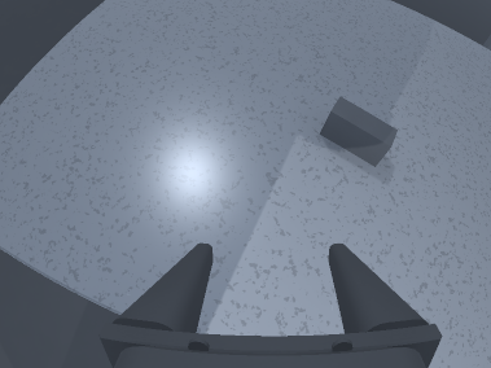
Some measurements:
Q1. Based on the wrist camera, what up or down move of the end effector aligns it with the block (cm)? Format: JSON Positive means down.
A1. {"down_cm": -1.2}

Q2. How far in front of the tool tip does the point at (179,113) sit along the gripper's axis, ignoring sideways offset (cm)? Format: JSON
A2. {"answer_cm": 21.8}

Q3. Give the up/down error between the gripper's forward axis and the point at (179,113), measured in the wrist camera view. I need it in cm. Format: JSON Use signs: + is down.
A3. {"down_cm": -2.7}

